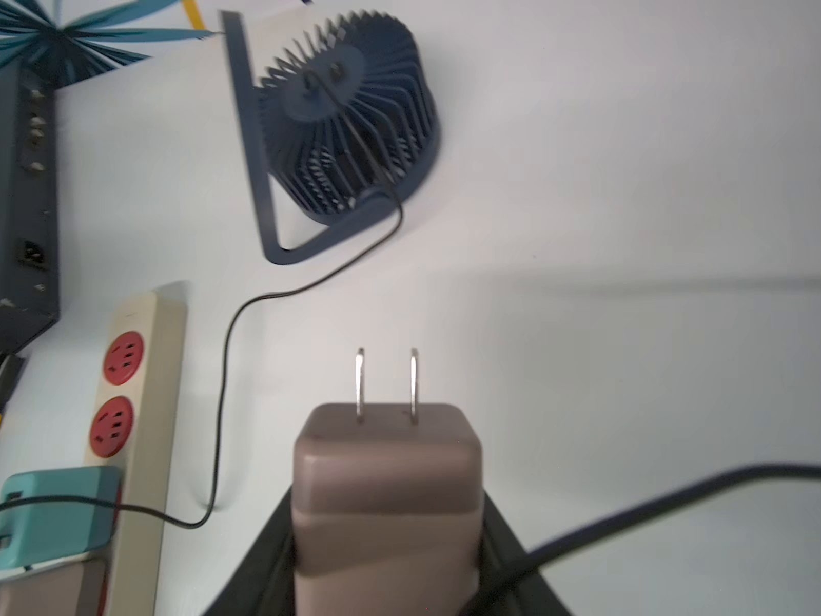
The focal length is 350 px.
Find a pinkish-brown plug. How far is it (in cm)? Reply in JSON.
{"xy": [386, 480], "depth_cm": 7.0}
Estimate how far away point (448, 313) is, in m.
0.21
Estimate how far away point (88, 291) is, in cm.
34.0
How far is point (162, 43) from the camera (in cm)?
47.1
